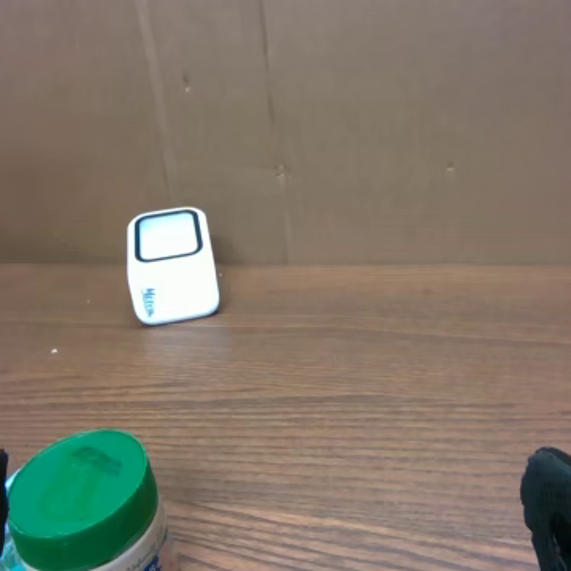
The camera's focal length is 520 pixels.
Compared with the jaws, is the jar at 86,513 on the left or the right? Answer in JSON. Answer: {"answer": "left"}
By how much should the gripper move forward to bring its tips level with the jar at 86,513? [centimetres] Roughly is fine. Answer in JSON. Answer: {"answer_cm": 9}
